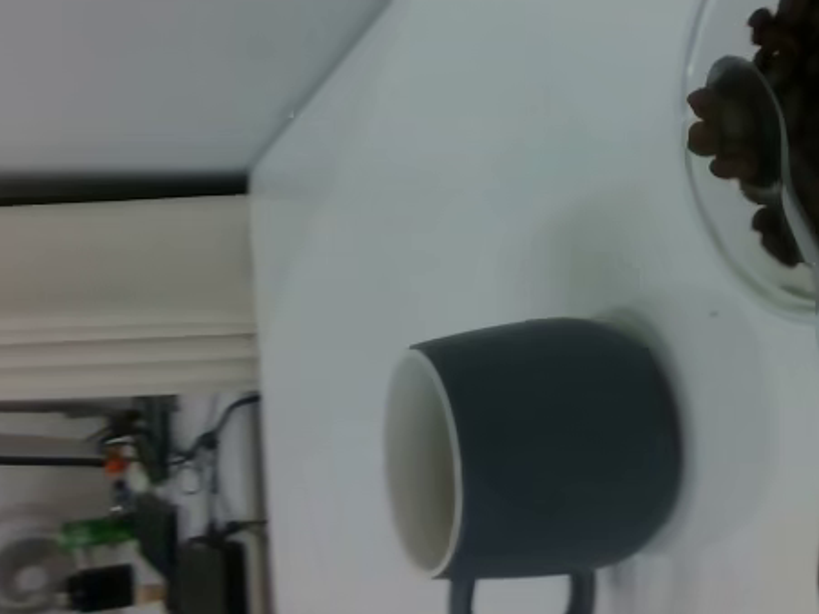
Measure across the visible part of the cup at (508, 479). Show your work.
Physical size ≈ 10.7 cm
Edge pixels: (388, 479), (678, 479)
Size in pixels = 678 - 388 = 290 px
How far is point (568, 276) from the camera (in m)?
0.462
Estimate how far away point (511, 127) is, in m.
0.506
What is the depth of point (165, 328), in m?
0.921
